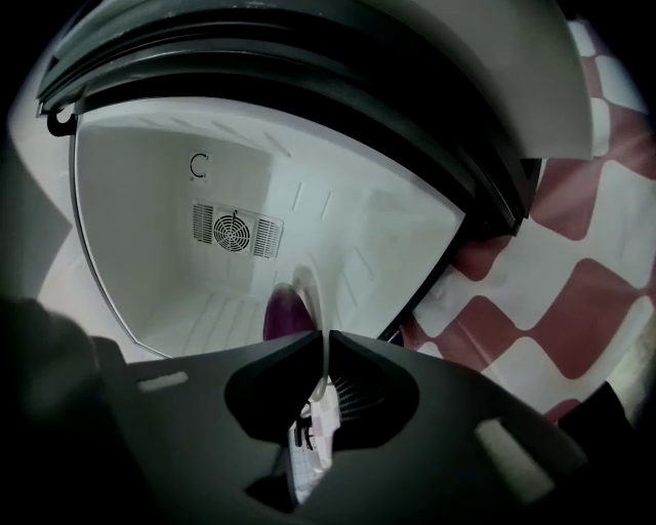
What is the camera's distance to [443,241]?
0.138 meters

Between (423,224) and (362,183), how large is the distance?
0.558ft

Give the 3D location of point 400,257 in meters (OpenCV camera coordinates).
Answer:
(0.090, -0.003, 0.186)

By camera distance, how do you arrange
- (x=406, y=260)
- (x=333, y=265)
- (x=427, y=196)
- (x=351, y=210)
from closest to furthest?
(x=427, y=196), (x=406, y=260), (x=351, y=210), (x=333, y=265)

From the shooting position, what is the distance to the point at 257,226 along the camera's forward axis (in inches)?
12.08

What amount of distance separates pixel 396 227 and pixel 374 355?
0.171 m

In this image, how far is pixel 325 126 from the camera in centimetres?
7.6

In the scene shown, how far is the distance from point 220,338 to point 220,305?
0.311ft

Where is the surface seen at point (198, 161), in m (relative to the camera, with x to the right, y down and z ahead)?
(-0.252, -0.190, 0.214)

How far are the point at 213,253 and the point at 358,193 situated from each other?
35.6cm

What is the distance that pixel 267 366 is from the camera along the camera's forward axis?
0.201ft

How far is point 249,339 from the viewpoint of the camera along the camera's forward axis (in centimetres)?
29.8

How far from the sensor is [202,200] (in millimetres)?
255

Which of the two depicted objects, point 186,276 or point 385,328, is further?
point 186,276

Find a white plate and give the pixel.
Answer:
(309,292)

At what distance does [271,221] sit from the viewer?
308mm

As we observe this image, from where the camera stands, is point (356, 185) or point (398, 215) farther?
point (356, 185)

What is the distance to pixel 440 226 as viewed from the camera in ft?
0.449
